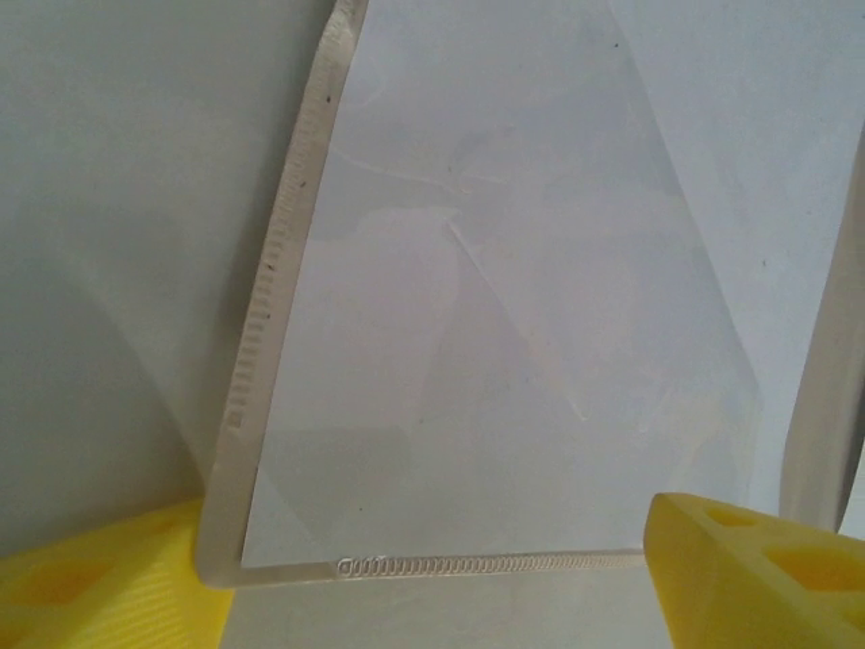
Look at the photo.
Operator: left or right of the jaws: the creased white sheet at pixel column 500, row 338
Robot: Easy: right.
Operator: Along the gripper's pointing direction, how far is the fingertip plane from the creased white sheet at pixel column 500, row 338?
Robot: Roughly 4.1 cm ahead of the tips.
